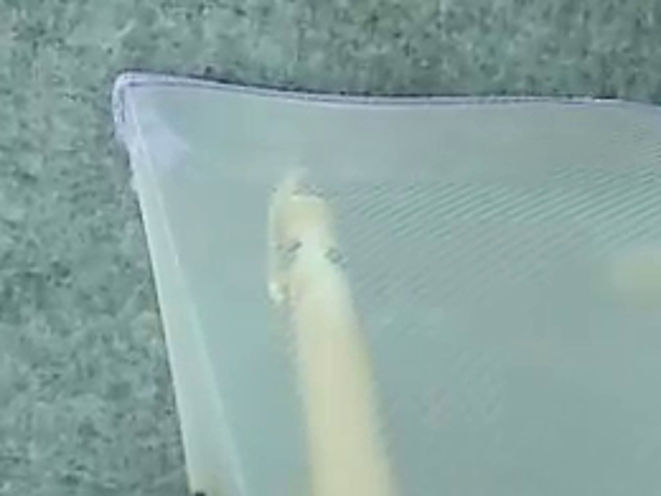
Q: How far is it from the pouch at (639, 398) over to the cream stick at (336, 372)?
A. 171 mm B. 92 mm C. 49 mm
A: C
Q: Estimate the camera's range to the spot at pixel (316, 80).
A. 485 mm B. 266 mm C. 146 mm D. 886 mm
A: B
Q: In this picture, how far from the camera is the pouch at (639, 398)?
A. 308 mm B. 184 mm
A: B
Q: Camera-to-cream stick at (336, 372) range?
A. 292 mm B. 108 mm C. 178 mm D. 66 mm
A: C
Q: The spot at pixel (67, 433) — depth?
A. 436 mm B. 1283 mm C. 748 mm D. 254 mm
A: D
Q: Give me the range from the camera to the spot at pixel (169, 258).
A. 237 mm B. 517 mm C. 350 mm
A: A
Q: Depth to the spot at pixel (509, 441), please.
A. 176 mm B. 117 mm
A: A
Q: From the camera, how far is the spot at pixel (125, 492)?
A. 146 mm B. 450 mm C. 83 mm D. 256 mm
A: D
